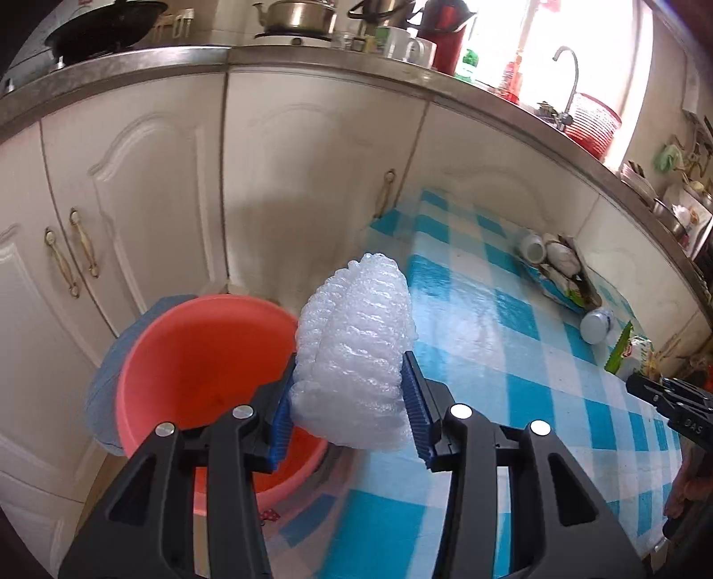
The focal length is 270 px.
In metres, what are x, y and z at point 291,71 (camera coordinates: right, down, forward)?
(-0.116, -0.419, 0.387)

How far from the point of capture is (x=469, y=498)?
0.140ft

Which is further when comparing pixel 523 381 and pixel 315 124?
pixel 315 124

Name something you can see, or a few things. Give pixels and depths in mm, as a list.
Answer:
- red bin (196, 352): 295 mm

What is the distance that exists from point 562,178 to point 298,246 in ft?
2.029

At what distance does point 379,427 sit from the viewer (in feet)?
0.325

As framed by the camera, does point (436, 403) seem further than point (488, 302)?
No

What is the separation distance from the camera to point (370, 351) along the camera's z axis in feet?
0.359

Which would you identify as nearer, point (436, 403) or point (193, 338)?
point (436, 403)

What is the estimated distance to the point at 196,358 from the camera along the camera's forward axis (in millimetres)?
299

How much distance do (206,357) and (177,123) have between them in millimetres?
424

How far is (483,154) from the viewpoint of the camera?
41.1 cm

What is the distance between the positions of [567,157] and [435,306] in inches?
16.75

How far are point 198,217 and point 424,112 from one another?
53.5 centimetres

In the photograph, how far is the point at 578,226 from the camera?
42.5cm

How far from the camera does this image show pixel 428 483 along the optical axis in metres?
0.119

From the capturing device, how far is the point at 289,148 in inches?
19.54

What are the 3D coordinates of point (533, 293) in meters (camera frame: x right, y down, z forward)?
(0.231, 0.002, 0.293)
